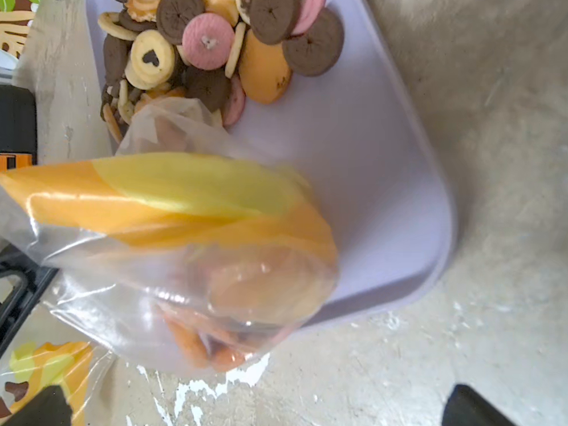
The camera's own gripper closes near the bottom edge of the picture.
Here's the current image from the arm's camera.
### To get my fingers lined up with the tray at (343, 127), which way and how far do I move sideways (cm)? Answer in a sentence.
To be in line with the tray at (343, 127), the fingertips should slide 4.1 centimetres right.

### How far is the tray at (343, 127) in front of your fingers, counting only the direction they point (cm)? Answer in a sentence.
Projected onto the approach axis, the distance from the fingertips to the tray at (343, 127) comes to 11.5 centimetres.

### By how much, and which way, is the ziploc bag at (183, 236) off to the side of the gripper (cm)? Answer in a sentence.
Centering the tool tip on the ziploc bag at (183, 236) calls for a sideways translation of 2.6 centimetres left.

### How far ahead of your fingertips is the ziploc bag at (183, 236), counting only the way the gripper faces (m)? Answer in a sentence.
Depth-wise, along the approach, the ziploc bag at (183, 236) lies in front of the fingers by 0.052 metres.

